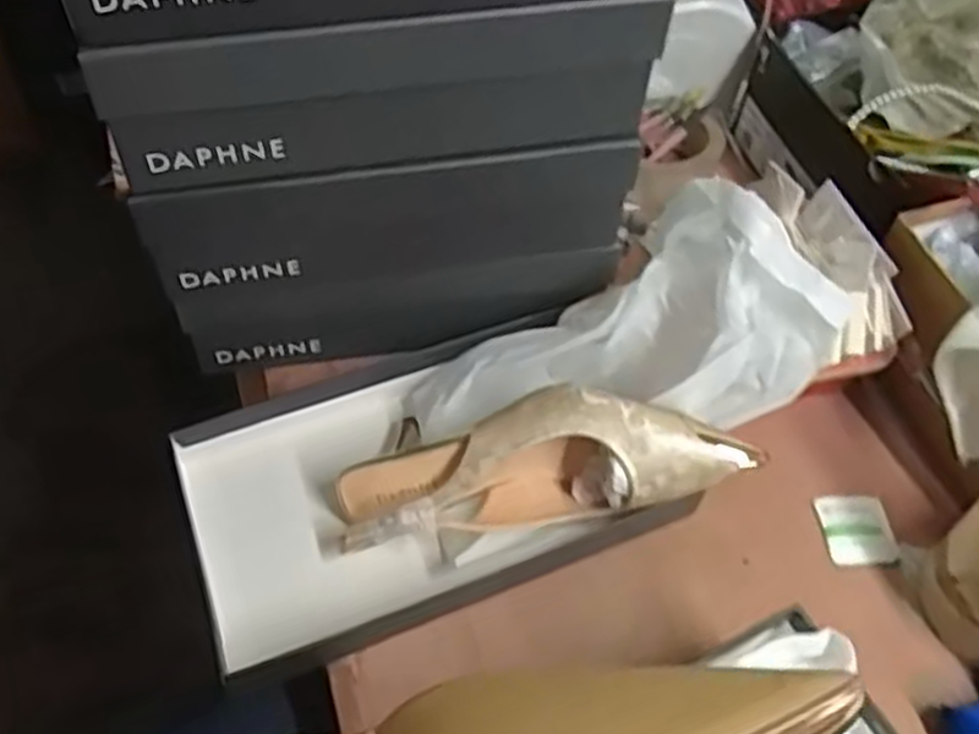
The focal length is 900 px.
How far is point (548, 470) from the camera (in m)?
0.52
